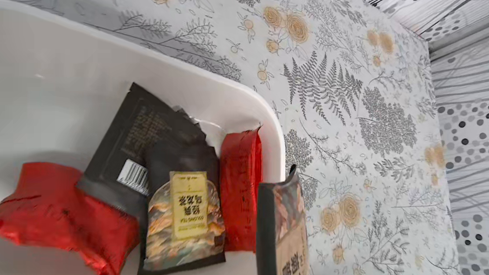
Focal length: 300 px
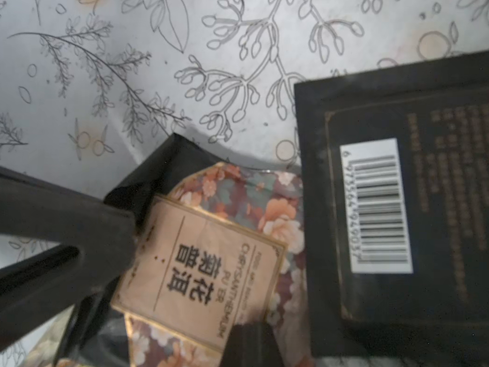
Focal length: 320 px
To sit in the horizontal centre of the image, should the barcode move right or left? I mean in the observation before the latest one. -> right
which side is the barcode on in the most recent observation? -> right
